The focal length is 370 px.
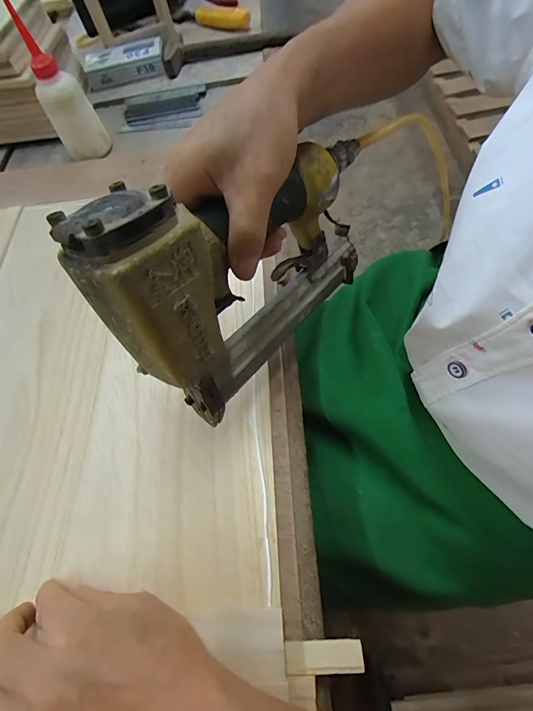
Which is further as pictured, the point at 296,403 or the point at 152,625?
the point at 296,403

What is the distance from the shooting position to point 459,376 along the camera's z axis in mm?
234

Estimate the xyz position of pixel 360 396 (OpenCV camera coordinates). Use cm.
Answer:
(8.4, 3.6, 32.9)

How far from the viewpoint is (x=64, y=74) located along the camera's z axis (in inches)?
18.58

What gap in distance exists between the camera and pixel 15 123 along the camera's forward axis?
1.810 ft

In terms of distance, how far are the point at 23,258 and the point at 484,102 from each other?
5.851 feet

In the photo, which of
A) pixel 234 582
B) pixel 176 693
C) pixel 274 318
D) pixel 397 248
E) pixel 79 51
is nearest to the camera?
pixel 176 693

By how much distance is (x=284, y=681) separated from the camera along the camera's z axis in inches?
8.43

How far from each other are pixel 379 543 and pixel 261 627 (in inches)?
4.69

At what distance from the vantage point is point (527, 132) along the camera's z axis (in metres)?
0.205

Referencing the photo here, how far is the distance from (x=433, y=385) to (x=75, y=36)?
0.982 m

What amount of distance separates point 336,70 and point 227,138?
108 millimetres

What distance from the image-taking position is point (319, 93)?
24.1 cm

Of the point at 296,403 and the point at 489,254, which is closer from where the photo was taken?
the point at 489,254

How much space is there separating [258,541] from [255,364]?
12.6 centimetres

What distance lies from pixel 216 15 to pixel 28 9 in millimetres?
357

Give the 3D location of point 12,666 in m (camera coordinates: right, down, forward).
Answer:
(-0.131, 0.161, 0.191)

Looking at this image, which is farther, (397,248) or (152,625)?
(397,248)

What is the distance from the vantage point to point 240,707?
177mm

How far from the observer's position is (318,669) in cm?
22.4

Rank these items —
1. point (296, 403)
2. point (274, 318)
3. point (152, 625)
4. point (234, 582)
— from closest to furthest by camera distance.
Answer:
point (152, 625) → point (234, 582) → point (274, 318) → point (296, 403)

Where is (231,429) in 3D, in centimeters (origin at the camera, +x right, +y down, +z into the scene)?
(-2.8, 6.0, 30.0)

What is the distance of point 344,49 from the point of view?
246 millimetres
